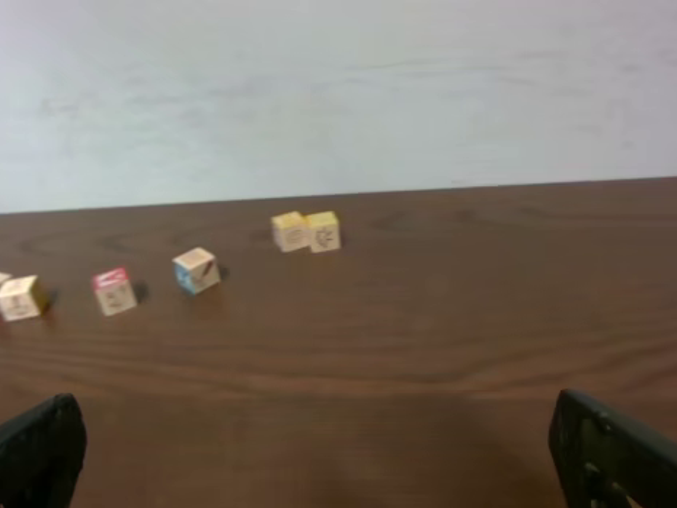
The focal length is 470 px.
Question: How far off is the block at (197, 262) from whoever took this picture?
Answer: roughly 438 millimeters

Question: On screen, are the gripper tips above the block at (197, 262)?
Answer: no

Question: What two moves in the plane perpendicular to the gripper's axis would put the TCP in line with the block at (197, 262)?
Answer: left by 104 millimeters and down by 113 millimeters

